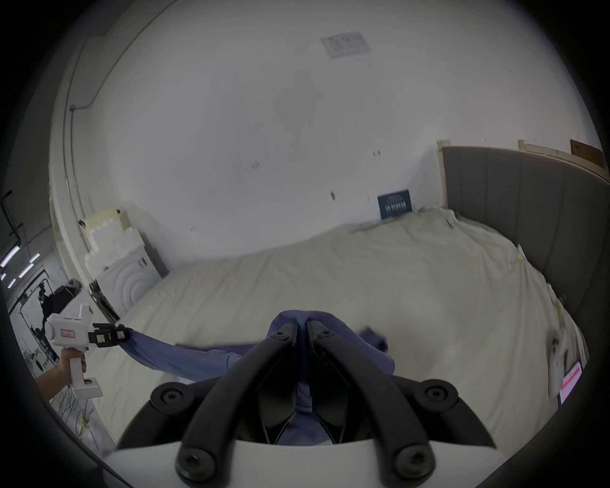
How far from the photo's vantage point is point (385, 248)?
605 mm

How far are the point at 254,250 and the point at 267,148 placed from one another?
0.62 m

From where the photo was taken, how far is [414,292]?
385 mm

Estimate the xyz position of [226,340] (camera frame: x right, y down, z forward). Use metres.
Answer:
(-0.229, 0.278, 0.446)

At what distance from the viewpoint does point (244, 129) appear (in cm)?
80.1

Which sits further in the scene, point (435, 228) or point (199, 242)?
point (199, 242)

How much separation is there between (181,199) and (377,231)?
4.067 feet

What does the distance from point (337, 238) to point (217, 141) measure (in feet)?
2.81

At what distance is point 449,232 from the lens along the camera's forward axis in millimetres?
508

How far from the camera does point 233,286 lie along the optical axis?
72.8cm

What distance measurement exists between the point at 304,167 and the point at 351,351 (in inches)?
35.58

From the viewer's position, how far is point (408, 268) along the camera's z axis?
46.3cm

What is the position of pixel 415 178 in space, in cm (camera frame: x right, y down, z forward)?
(57.1, -34.4, 78.7)

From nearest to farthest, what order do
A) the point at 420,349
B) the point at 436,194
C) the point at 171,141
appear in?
the point at 420,349 < the point at 436,194 < the point at 171,141

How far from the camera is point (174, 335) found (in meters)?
0.51

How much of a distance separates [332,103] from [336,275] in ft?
2.59

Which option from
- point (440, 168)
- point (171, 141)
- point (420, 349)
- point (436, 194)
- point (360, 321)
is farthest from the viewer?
point (171, 141)

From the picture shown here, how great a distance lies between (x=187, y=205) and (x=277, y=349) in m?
1.31

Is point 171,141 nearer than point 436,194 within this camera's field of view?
No

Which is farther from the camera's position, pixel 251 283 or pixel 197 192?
pixel 197 192

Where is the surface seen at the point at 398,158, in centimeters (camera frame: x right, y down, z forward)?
(46.8, -43.0, 76.2)

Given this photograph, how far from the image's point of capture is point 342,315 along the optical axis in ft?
1.36

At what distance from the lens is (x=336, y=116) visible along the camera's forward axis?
2.367 ft
